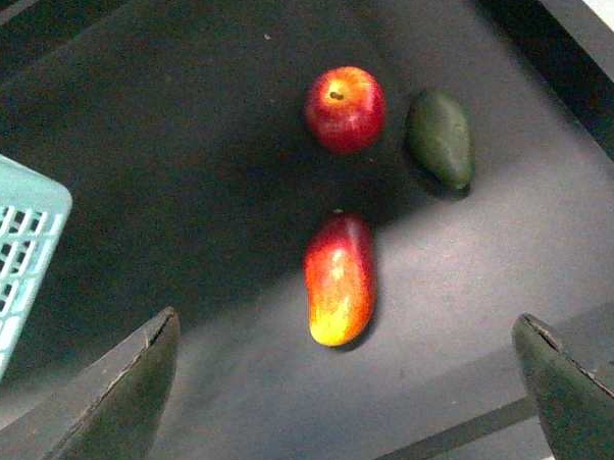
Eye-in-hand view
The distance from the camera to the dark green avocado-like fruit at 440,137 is 14.2 in.
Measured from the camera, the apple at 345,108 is 14.7 in away.
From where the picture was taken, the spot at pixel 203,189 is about 18.7 in away.
